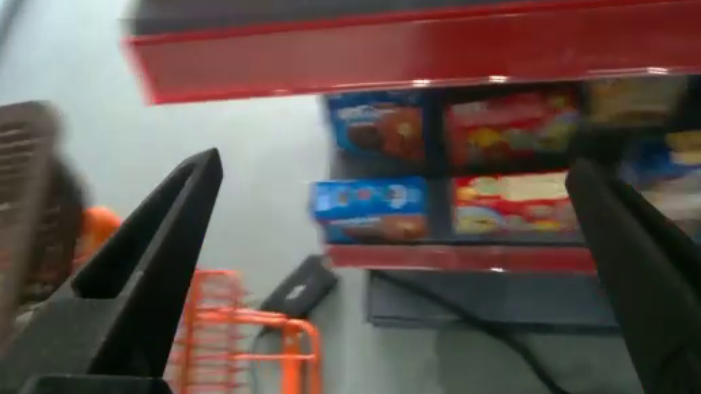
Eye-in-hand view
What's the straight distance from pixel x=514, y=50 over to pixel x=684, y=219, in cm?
About 43 cm, straight-line.
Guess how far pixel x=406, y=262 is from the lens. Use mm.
622 mm.
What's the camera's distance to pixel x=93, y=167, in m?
Its depth is about 1.44 m.
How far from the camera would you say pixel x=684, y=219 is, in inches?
I'd estimate 20 in.
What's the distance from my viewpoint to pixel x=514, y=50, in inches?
Its depth is about 8 in.
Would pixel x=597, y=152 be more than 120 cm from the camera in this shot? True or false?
False.
